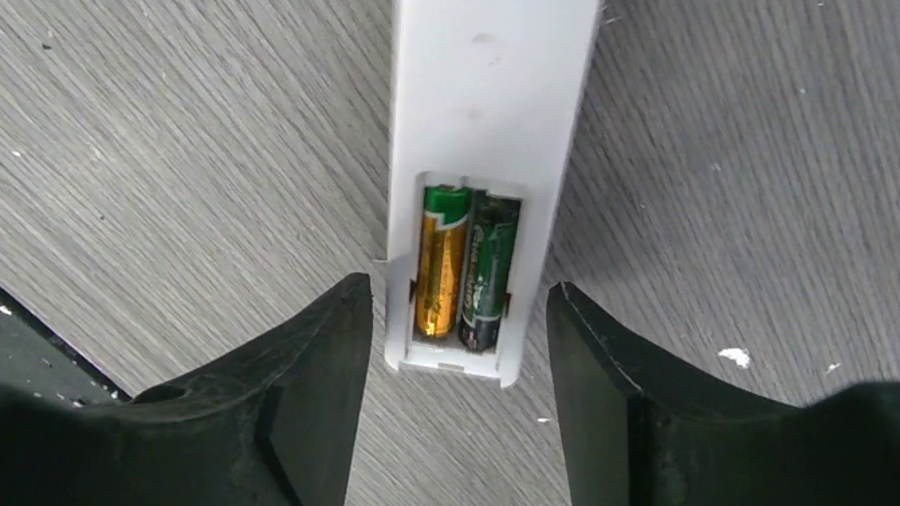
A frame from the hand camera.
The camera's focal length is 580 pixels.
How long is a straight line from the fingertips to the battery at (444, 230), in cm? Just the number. 2.6
